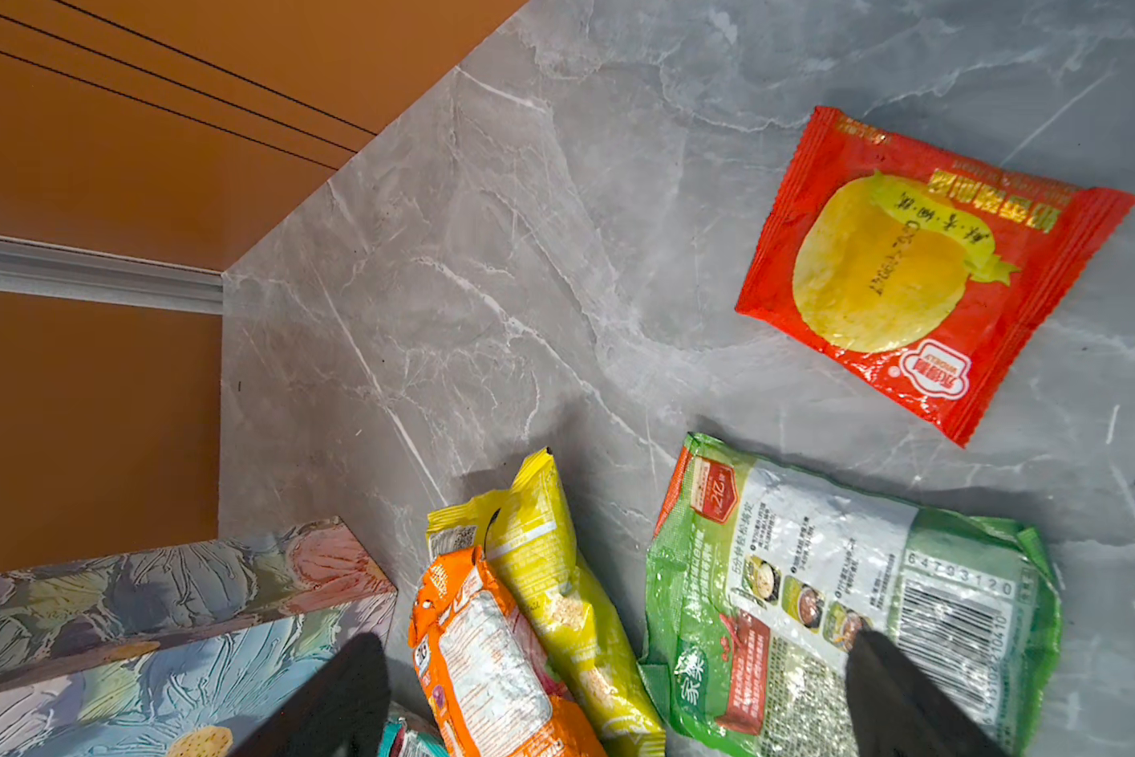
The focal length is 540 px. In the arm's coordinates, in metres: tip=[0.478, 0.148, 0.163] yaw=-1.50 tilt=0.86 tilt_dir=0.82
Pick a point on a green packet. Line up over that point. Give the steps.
Green packet: pixel (790, 561)
Spot straight below the gripper: (846, 543)
Offset right in the image ≈ -0.022 m
Offset up in the image ≈ -0.009 m
Image right, in the arm's axes = (cos(yaw), sin(yaw)) = (cos(-1.50), sin(-1.50)) = (0.071, -0.997)
Image up, in the arm's axes = (-sin(yaw), cos(yaw)) = (0.997, 0.071)
Move = offset right · image right + offset up · image up = -0.022 · (0.071, -0.997) + (-0.009) · (0.997, 0.071) = (-0.011, 0.021) m
Target = tip + move = (0.478, 0.148) + (-0.011, 0.021) = (0.467, 0.169) m
Length of the move = √((-0.011)² + 0.021²) = 0.024 m
Lined up to begin with (within 0.02 m)? 0.024 ≥ 0.02, so no
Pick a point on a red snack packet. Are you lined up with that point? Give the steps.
Red snack packet: pixel (924, 254)
Spot straight below the gripper: (846, 543)
Offset right in the image ≈ 0.031 m
Offset up in the image ≈ 0.096 m
Image right, in the arm's axes = (cos(yaw), sin(yaw)) = (cos(-1.50), sin(-1.50)) = (0.071, -0.997)
Image up, in the arm's axes = (-sin(yaw), cos(yaw)) = (0.997, 0.071)
Move = offset right · image right + offset up · image up = 0.031 · (0.071, -0.997) + 0.096 · (0.997, 0.071) = (0.098, -0.024) m
Target = tip + move = (0.478, 0.148) + (0.098, -0.024) = (0.576, 0.124) m
Length of the move = √(0.098² + (-0.024)²) = 0.101 m
Lined up (within 0.02 m)? 0.101 ≥ 0.02, so no
